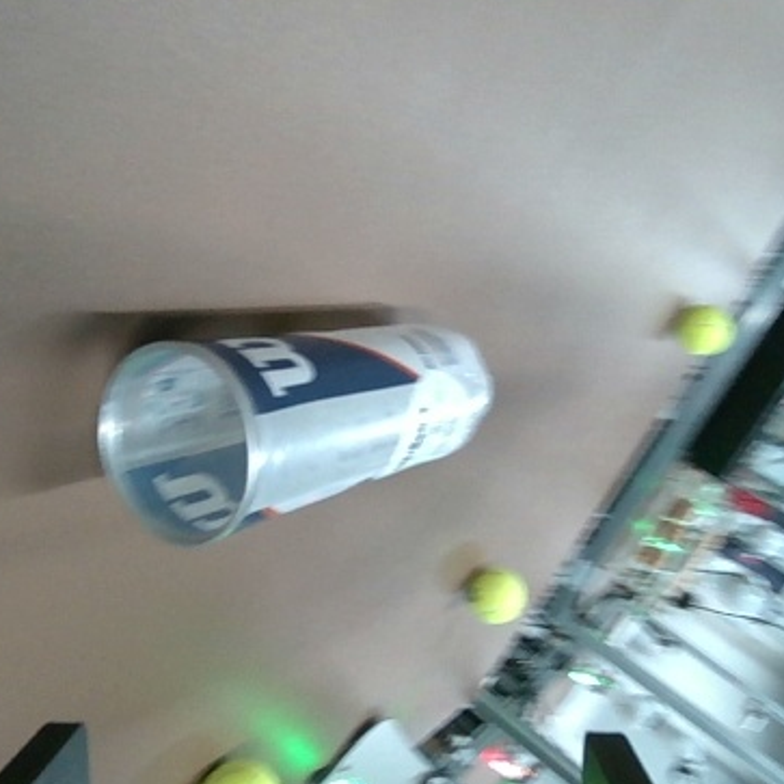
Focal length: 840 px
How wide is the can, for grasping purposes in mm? 68 mm
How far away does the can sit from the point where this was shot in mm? Approximately 334 mm.
